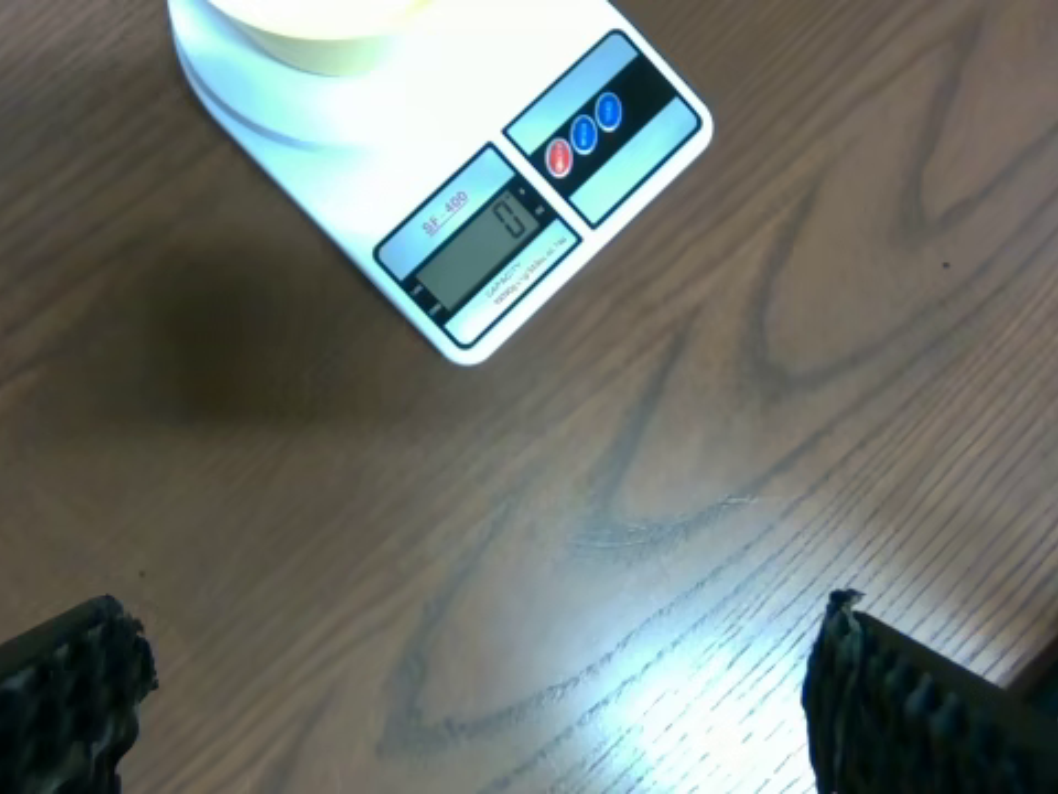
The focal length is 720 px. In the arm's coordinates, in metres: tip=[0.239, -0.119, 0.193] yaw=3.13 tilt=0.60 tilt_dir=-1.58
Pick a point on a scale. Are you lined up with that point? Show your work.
Scale: at (472, 162)
Spot straight below the gripper: (480, 548)
Offset right in the picture ≈ -0.004 m
Offset up in the picture ≈ 0.154 m
Picture right, in the arm's axes = (cos(yaw), sin(yaw)) = (cos(3.13), sin(3.13)) = (-1.000, 0.012)
Picture up, in the arm's axes = (-sin(yaw), cos(yaw)) = (-0.012, -1.000)
Move = offset right × picture right + offset up × picture up = -0.004 × (-1.000, 0.012) + 0.154 × (-0.012, -1.000) = (0.002, -0.154) m
Target = tip + move = (0.239, -0.119) + (0.002, -0.154) = (0.241, -0.273) m
Length of the move = √(0.002² + (-0.154)²) = 0.154 m
Lined up (within 0.02 m)? 0.154 ≥ 0.02, so no
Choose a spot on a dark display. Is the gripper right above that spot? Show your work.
Dark display: at (503, 228)
Spot straight below the gripper: (480, 548)
Offset right in the picture ≈ 0.009 m
Offset up in the picture ≈ 0.128 m
Picture right, in the arm's axes = (cos(yaw), sin(yaw)) = (cos(3.13), sin(3.13)) = (-1.000, 0.012)
Picture up, in the arm's axes = (-sin(yaw), cos(yaw)) = (-0.012, -1.000)
Move = offset right × picture right + offset up × picture up = 0.009 × (-1.000, 0.012) + 0.128 × (-0.012, -1.000) = (-0.011, -0.128) m
Target = tip + move = (0.239, -0.119) + (-0.011, -0.128) = (0.228, -0.247) m
Length of the move = √((-0.011)² + (-0.128)²) = 0.128 m
Lined up (within 0.02 m)? 0.128 ≥ 0.02, so no
